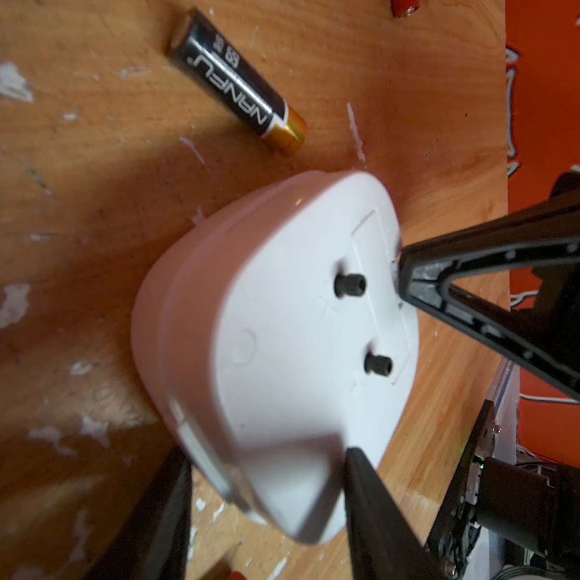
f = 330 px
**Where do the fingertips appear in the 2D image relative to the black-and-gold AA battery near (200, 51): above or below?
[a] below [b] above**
[a]

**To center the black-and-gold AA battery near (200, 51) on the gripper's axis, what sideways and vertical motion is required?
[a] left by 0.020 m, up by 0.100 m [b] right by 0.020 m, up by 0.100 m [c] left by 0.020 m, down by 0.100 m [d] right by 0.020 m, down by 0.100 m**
[a]

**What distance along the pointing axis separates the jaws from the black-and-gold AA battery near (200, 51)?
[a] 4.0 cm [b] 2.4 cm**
[a]

